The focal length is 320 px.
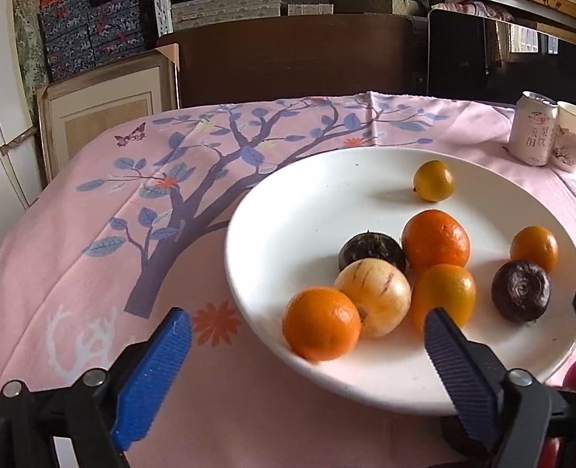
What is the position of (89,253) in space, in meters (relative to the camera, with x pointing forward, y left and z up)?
(0.250, 0.178, -0.018)

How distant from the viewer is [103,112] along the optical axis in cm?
98.1

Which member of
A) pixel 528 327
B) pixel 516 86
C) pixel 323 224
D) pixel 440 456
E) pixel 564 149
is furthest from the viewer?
pixel 516 86

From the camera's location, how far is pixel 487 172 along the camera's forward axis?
0.256 m

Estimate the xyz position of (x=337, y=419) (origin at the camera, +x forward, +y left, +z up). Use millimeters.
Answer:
(144, -24, -94)

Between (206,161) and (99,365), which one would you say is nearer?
(99,365)

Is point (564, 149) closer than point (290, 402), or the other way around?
point (290, 402)

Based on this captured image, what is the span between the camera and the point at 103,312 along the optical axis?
202mm

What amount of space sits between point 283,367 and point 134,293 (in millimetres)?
124

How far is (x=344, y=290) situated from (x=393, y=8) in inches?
45.18

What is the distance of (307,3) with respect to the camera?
93.5 cm

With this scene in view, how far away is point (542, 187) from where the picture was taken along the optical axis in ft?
0.945

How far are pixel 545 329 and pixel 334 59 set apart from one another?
104.3 centimetres

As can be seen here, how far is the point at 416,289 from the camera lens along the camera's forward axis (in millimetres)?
157

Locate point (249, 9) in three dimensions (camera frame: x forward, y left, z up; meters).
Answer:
(0.912, 0.145, 0.768)

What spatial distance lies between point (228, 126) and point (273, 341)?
37.2 centimetres

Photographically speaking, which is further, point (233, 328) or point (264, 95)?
point (264, 95)

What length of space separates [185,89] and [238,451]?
1.115 metres

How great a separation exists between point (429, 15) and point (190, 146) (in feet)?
2.987

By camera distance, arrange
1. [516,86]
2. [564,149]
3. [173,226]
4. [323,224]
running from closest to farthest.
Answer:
[323,224]
[173,226]
[564,149]
[516,86]

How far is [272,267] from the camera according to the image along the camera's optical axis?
0.212 metres

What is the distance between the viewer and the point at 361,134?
0.396m

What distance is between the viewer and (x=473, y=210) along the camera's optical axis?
253 mm
